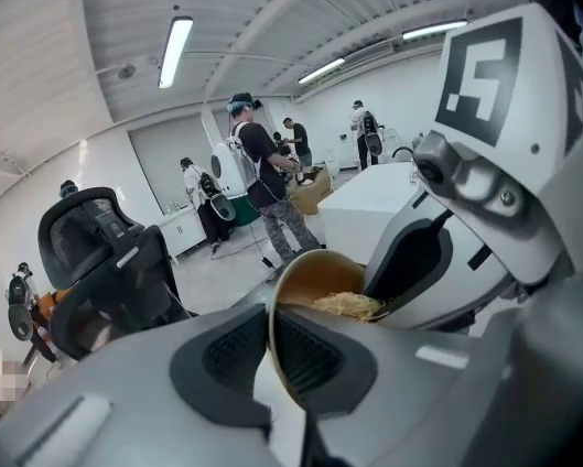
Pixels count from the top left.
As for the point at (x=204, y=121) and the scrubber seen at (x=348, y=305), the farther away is the point at (x=204, y=121).
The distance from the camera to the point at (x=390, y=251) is 0.12 m.
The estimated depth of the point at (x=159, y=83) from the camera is 1.27 m.
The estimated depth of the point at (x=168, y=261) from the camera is 0.57 m.
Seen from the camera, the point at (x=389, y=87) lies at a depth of 2.75 m.
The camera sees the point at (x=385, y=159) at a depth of 3.64 m.
